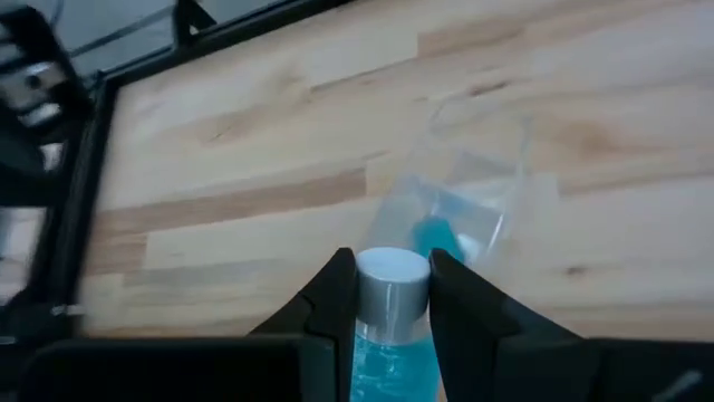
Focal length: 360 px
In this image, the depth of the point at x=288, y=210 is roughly 0.348 metres.
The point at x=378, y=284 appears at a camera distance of 0.093 metres.
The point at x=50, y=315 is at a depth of 0.399 metres.
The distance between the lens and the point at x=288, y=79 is 0.395 metres.
